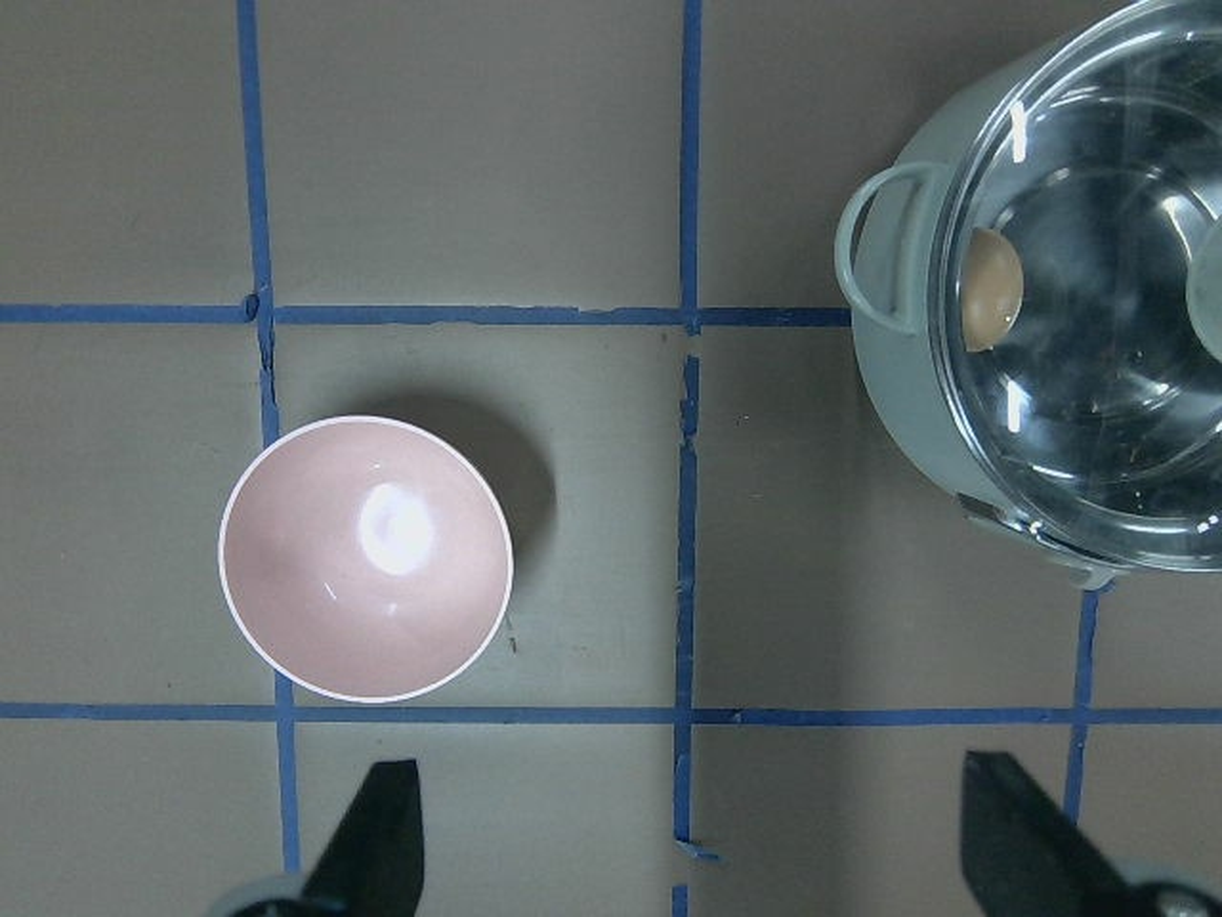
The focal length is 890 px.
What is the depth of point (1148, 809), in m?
0.54
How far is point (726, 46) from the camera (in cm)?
47.5
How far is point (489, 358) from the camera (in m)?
0.50
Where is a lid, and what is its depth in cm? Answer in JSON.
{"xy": [1079, 371], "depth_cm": 46.8}
